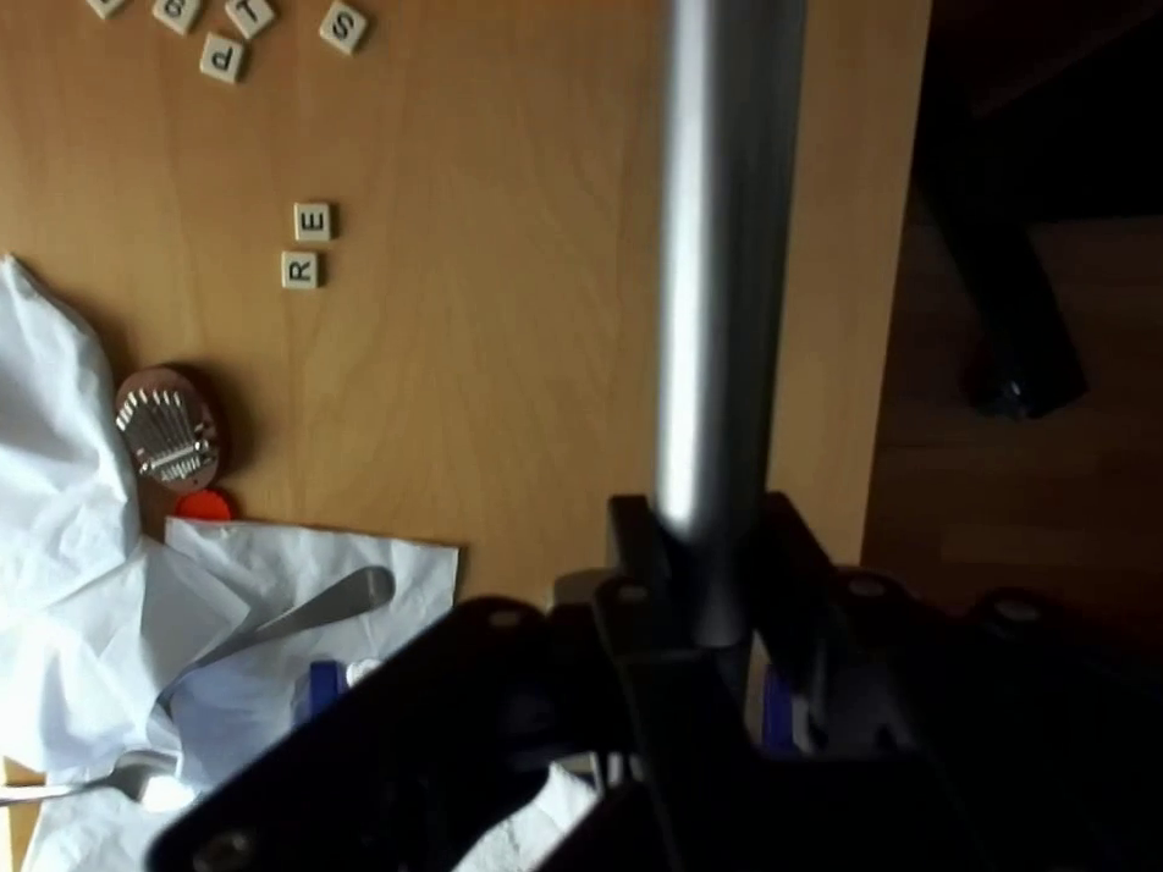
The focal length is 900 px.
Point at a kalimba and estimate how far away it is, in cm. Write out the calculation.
Position in the image: (169, 426)
Opposite edges: (145, 372), (195, 493)
Size in the image = √((195 - 145)² + (493 - 372)²) = 131 px
Physical size ≈ 6.9 cm
Depth = focal length · physical size / size in the image = 900 · 6.9 / 131 = 47.4 cm
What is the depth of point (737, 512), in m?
0.15
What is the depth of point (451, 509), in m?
0.51
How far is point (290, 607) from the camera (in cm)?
51.3
